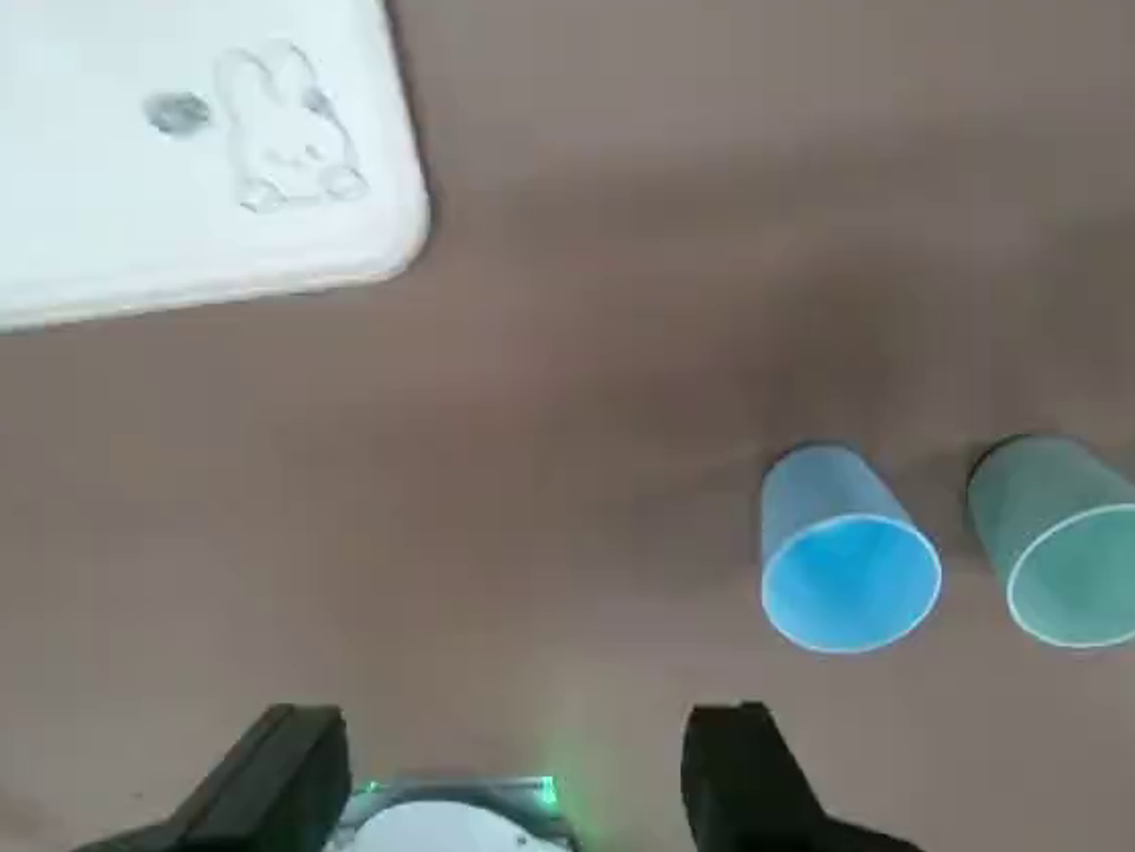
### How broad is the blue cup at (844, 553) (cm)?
Around 7.3cm

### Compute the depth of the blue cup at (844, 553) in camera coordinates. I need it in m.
Around 0.404m

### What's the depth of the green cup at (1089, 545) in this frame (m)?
Around 0.376m

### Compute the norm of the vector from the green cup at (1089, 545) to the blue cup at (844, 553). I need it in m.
Around 0.112m

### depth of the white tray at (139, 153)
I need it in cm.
Around 35.0cm

